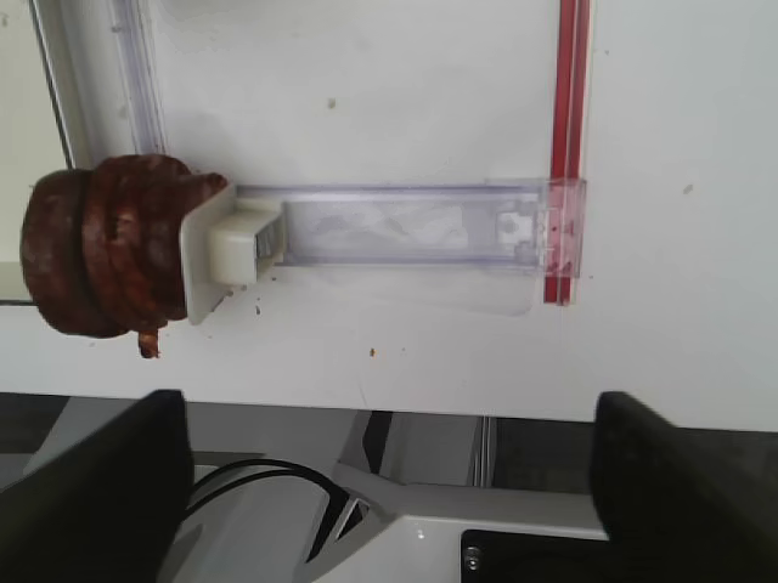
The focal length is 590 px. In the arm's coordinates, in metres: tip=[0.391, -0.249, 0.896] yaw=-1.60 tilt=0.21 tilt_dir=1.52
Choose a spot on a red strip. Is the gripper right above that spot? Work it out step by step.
Red strip: at (568, 151)
Where the gripper would land: (456, 240)
Gap right in the picture: about 0.039 m
Gap up in the picture: about 0.036 m
Picture right, in the arm's axes = (cos(yaw), sin(yaw)) = (cos(-1.60), sin(-1.60)) = (-0.029, -1.000)
Picture up, in the arm's axes = (-sin(yaw), cos(yaw)) = (1.000, -0.029)
Move = gap right * picture right + gap up * picture up = 0.039 * (-0.029, -1.000) + 0.036 * (1.000, -0.029) = (0.035, -0.040) m
Goal = tip + move = (0.391, -0.249) + (0.035, -0.040) = (0.426, -0.289) m
Distance to move = sqrt(0.035^2 + (-0.040)^2) = 0.053 m
Lined up (within 0.02 m)? 0.053 >= 0.02, so no
